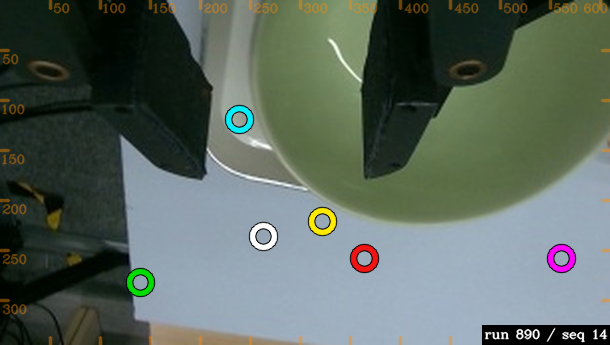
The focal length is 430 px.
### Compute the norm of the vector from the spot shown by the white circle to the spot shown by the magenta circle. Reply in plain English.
The direct distance between the spot shown by the white circle and the spot shown by the magenta circle works out to 193 millimeters.

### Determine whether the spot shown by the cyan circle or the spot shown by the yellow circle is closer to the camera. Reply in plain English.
In the comparison between the spot shown by the cyan circle and the spot shown by the yellow circle, the closer to the camera is the spot shown by the cyan circle.

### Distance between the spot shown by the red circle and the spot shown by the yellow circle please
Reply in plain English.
Taking depth into account, the spot shown by the red circle and the spot shown by the yellow circle are 44 millimeters apart.

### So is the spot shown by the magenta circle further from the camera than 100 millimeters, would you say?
Yes.

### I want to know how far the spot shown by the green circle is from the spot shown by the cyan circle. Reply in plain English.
Between the spot shown by the green circle and the spot shown by the cyan circle, the distance is 159 millimeters.

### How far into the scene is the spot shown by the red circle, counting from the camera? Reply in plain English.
The camera is separated from the spot shown by the red circle by 280 millimeters.

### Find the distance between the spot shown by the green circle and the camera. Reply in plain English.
Along the camera's viewing axis, the spot shown by the green circle is 306 millimeters out.

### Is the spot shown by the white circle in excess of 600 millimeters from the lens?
No.

